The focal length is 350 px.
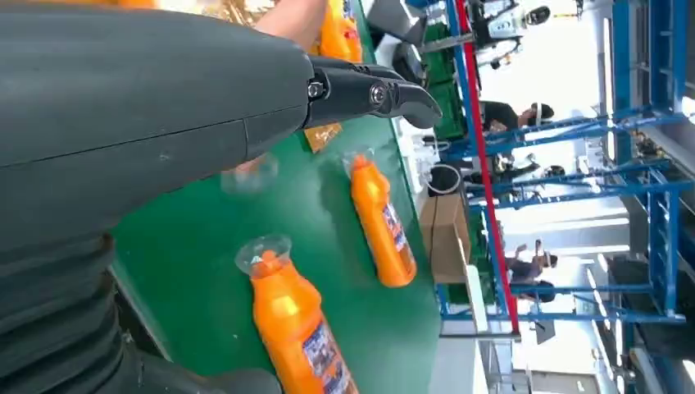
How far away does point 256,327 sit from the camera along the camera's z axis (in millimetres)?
404

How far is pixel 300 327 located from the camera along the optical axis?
0.387 metres

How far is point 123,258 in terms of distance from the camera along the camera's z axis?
11.10 inches

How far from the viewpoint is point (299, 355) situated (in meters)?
0.389

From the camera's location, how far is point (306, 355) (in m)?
0.393

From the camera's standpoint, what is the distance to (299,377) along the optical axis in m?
0.393

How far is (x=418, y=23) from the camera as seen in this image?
2.971ft

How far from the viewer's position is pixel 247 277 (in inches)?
15.84
